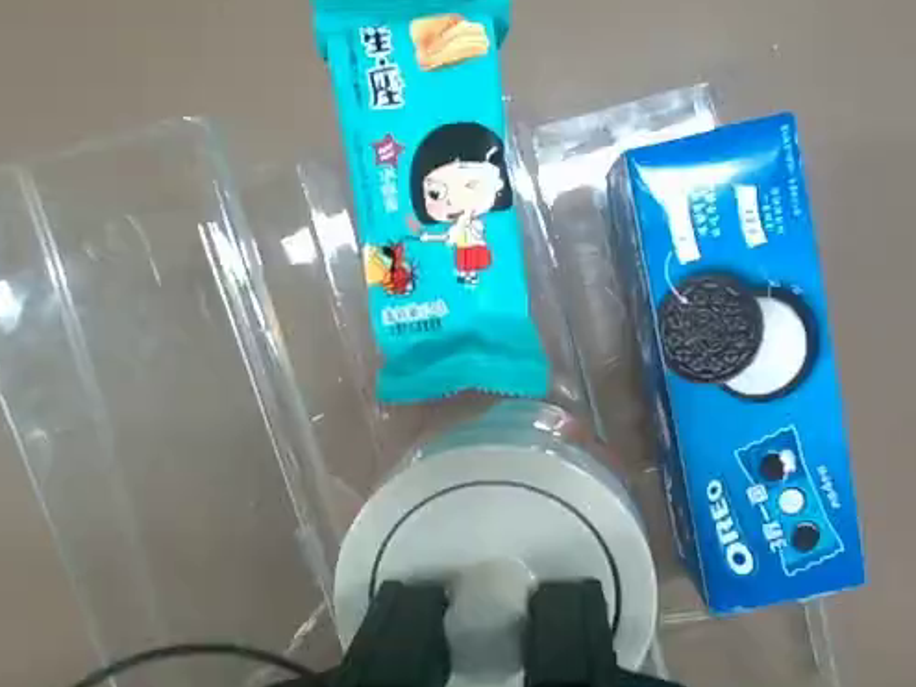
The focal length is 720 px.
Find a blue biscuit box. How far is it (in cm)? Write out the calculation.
Position in the image: (709, 208)
Edges: (698, 135), (777, 602)
Size in pixels = sqrt((777 - 698)^2 + (602 - 135)^2) = 474 px
Real size: about 17.3 cm
Distance = focal length * real size / size in pixels = 720 * 17.3 / 474 = 26.3 cm
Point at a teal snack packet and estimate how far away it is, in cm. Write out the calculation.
Position in the image: (409, 49)
Edges: (355, 202), (510, 183)
Size in pixels = sqrt((510 - 355)^2 + (202 - 183)^2) = 156 px
Real size: about 4.4 cm
Distance = focal length * real size / size in pixels = 720 * 4.4 / 156 = 20.3 cm
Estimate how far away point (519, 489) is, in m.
0.162
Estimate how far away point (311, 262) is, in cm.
32.6
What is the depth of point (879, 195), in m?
0.332
